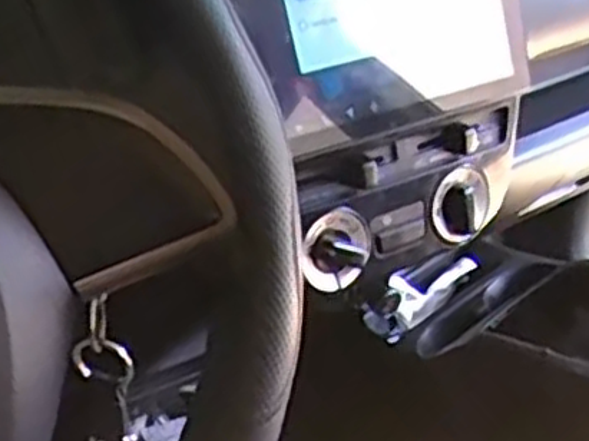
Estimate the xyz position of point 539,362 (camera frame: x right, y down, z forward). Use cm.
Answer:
(20.2, 11.7, 75.4)

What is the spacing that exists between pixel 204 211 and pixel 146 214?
22mm

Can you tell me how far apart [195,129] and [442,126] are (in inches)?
11.48

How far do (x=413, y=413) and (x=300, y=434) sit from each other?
0.641 feet

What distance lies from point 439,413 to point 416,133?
0.415 metres

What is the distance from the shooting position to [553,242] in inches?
47.12

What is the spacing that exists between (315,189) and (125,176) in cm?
23.9

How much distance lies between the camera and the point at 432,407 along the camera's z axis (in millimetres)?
922

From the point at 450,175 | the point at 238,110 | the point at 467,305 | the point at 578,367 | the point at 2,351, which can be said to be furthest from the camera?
the point at 467,305

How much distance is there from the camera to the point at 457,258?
105.7cm

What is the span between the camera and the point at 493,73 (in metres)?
0.612

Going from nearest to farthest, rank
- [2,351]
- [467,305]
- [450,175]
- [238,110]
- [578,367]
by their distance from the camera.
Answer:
1. [2,351]
2. [238,110]
3. [450,175]
4. [578,367]
5. [467,305]

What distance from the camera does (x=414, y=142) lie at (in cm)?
58.9

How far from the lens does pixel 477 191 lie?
0.610 m

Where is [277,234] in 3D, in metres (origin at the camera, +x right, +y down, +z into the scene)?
(-0.006, 0.005, 0.353)

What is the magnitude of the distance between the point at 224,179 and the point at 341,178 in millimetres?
219

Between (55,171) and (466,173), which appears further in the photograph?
(466,173)

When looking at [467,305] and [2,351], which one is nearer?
[2,351]

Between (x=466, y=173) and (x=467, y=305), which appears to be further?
(x=467, y=305)

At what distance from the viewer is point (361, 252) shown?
566 millimetres

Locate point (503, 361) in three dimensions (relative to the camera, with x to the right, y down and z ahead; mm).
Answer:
(182, 123, 796)

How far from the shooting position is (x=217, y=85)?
13.44 inches

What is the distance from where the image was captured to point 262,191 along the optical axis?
34.8 cm
